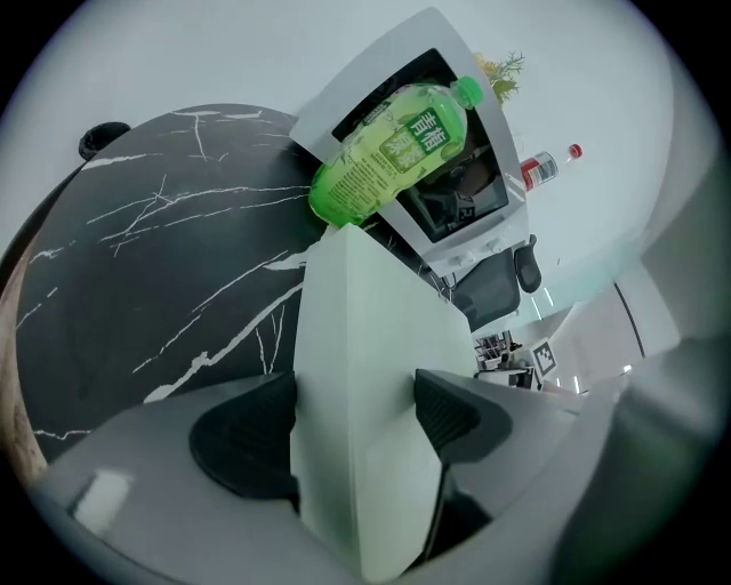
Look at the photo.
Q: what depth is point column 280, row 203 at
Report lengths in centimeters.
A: 14.9
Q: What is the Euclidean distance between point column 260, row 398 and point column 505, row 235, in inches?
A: 17.4
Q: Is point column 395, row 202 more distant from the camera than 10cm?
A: Yes.
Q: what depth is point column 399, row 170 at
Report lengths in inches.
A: 5.3
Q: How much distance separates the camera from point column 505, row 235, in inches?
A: 11.6
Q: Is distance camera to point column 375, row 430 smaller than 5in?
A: Yes.
